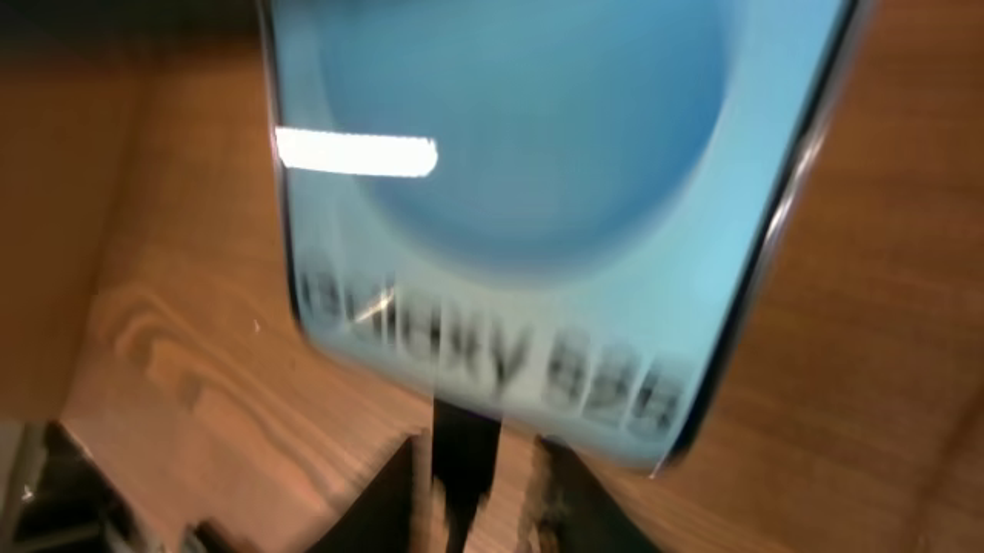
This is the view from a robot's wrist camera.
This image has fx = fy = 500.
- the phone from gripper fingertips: 60 millimetres.
